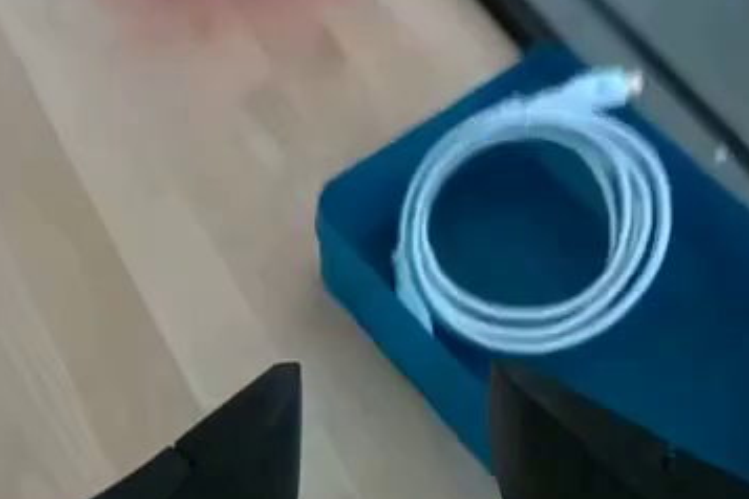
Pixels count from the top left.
Q1. Identify whether the blue rectangular plastic bin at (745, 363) is left or right of the gripper in the image.
A1. right

Q2. how far forward along the gripper's pointing direction is the blue rectangular plastic bin relative to the finger tips
A2. 0.248m

